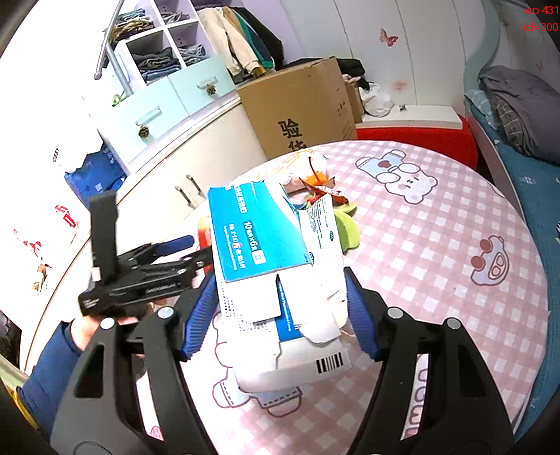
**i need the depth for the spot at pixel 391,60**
About 100.0 centimeters

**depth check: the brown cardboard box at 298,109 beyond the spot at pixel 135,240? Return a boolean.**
True

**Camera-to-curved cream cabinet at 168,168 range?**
About 75.6 centimeters

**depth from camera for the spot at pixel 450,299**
About 13.6 centimeters

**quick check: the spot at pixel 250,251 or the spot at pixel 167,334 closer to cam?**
The spot at pixel 167,334

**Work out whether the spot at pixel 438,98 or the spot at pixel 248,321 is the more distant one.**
The spot at pixel 438,98

